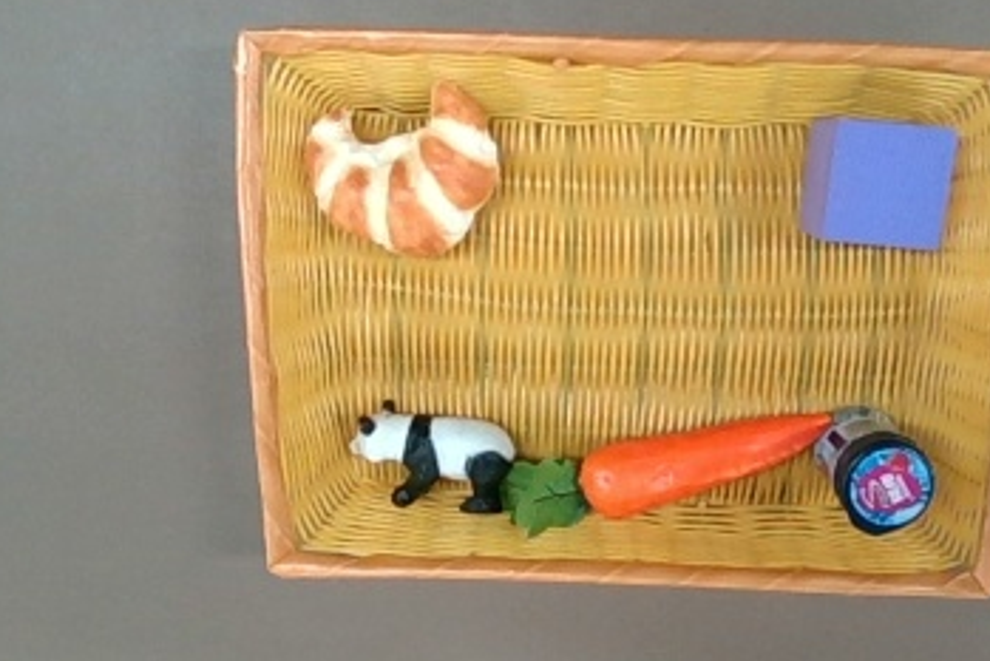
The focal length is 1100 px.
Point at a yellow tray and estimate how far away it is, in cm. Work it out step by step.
Location: (636, 290)
Edge pixels: (621, 580), (636, 41)
Apparent span = √((636 - 621)² + (580 - 41)²) = 539 px
Actual span ≈ 27.8 cm
Distance from the camera = focal length · actual span / apparent span = 1100 · 27.8 / 539 = 56.7 cm
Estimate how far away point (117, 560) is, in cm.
65.7
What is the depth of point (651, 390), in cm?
62.9
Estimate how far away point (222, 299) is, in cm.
62.9
